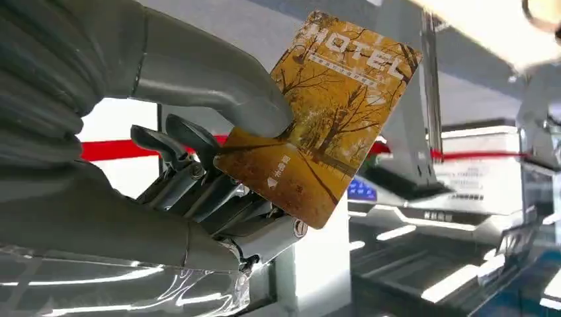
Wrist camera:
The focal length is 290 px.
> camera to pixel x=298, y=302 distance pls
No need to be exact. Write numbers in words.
three hundred twenty-one centimetres
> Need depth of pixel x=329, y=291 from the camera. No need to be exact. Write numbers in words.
three hundred fifty centimetres
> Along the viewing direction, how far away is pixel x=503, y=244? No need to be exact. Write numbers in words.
three hundred eighty-seven centimetres
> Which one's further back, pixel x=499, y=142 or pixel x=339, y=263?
pixel x=499, y=142
